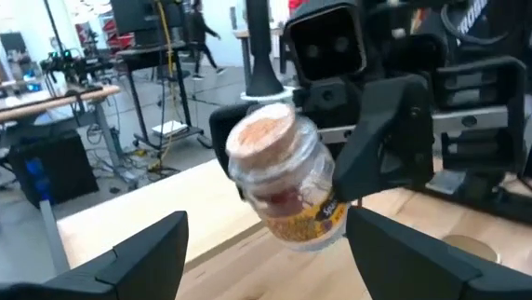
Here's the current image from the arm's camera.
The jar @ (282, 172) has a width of 40 millimetres.
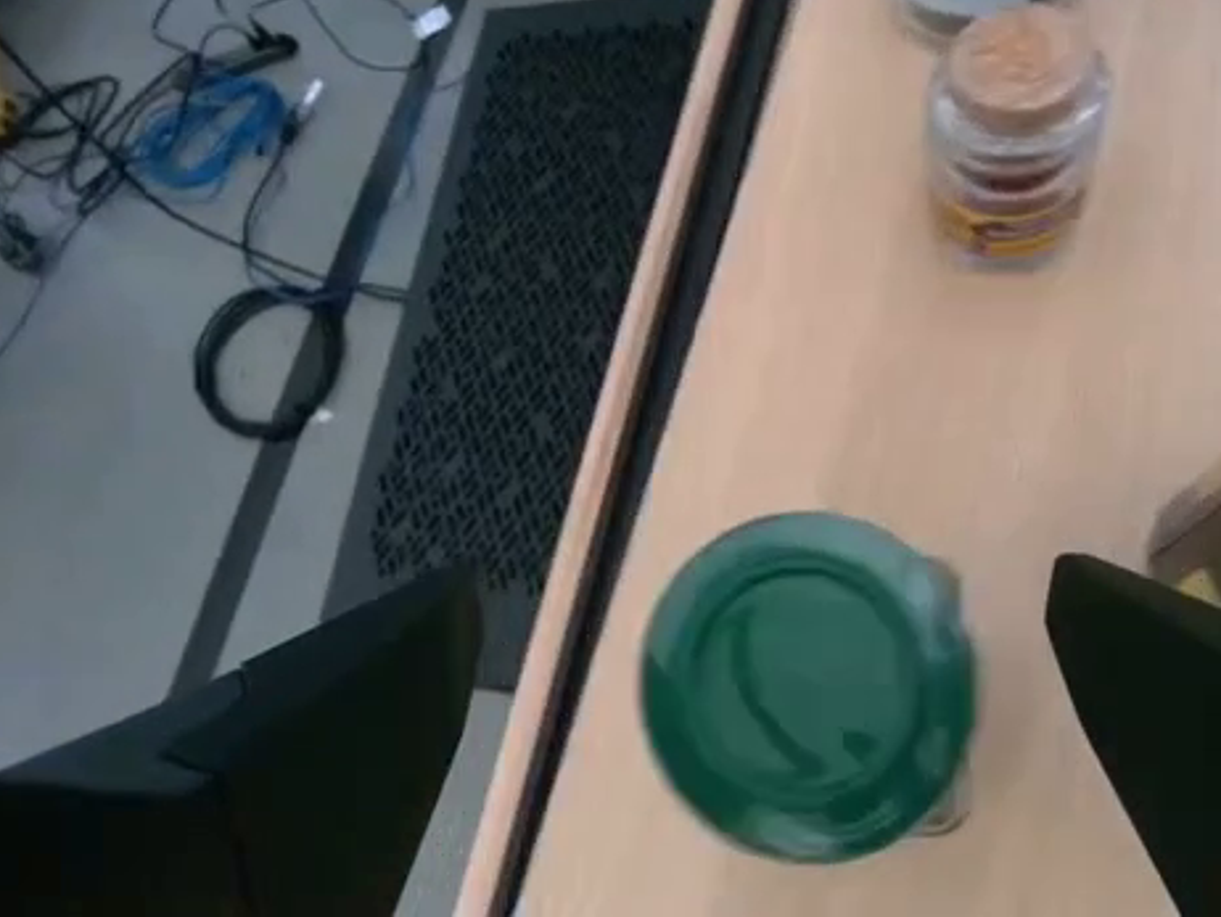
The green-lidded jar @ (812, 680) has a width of 43 millimetres.
